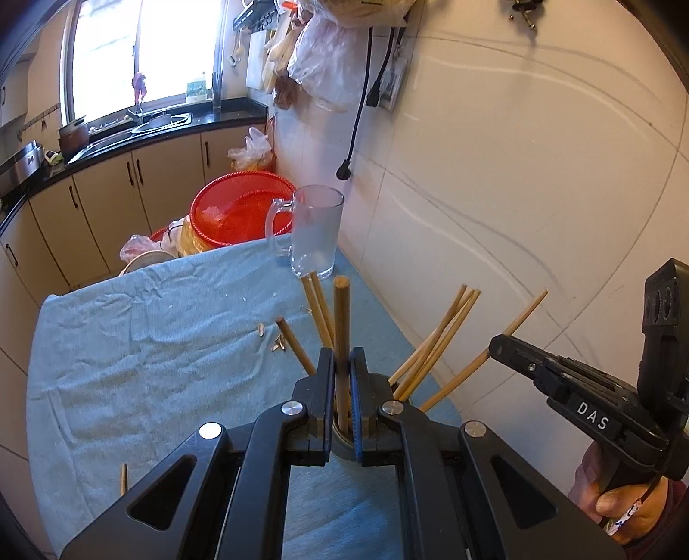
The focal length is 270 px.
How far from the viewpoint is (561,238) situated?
246 mm

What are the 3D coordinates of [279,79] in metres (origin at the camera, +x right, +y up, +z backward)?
(-0.212, 0.700, -0.669)

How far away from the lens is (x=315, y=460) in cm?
6.5

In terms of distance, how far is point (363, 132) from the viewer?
1.742ft

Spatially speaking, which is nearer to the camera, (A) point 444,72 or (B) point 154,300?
(A) point 444,72

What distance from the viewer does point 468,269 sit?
1.326ft

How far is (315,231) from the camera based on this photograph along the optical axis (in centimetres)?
40.3

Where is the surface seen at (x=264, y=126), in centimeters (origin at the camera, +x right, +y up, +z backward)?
(-39.2, 81.1, -110.9)

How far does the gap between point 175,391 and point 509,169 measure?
0.547 meters

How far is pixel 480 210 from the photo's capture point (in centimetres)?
35.1

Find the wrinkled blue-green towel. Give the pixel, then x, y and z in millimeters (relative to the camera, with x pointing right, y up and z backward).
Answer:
[150,344], at (-293, -88, -319)

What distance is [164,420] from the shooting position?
254 millimetres

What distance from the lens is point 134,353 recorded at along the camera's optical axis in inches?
11.87

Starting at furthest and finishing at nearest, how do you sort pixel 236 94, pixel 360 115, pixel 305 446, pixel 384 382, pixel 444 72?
pixel 236 94
pixel 360 115
pixel 444 72
pixel 384 382
pixel 305 446

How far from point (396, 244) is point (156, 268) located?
1.633ft

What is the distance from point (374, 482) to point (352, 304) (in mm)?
282

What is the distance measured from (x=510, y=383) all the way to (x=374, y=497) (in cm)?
29.3

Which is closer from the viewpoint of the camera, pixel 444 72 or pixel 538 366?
pixel 538 366
